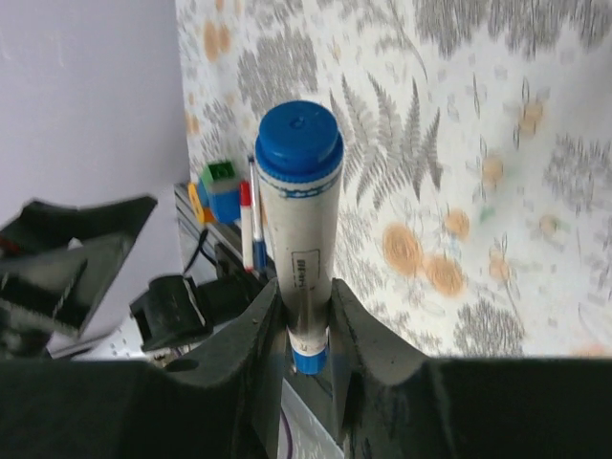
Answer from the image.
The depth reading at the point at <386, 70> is 0.281 meters.
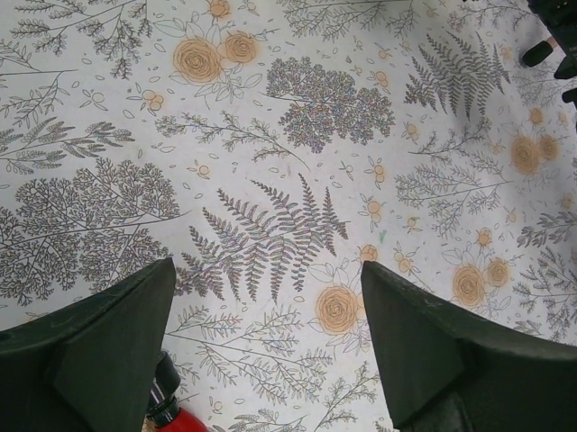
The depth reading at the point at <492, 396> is 0.063 meters.
